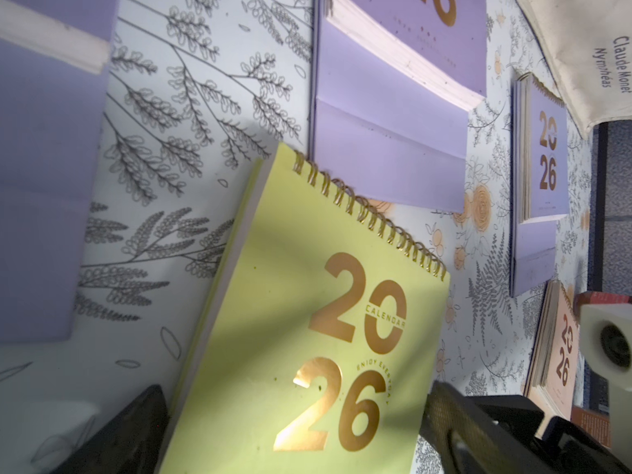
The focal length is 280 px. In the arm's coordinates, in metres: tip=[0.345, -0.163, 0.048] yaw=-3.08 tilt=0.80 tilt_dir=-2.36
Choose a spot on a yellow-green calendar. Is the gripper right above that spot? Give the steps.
Yellow-green calendar: pixel (298, 405)
Spot straight below the gripper: (271, 378)
Error right in the image ≈ 0.013 m
Error up in the image ≈ -0.014 m
Image right, in the arm's axes = (cos(yaw), sin(yaw)) = (cos(-3.08), sin(-3.08)) = (-0.998, -0.062)
Image up, in the arm's axes = (-sin(yaw), cos(yaw)) = (0.062, -0.998)
Move = error right · image right + error up · image up = 0.013 · (-0.998, -0.062) + (-0.014) · (0.062, -0.998) = (-0.014, 0.013) m
Goal = tip + move = (0.345, -0.163) + (-0.014, 0.013) = (0.331, -0.150) m
Length of the move = √((-0.014)² + 0.013²) = 0.019 m
Lined up (within 0.02 m)? 0.019 < 0.02, so yes
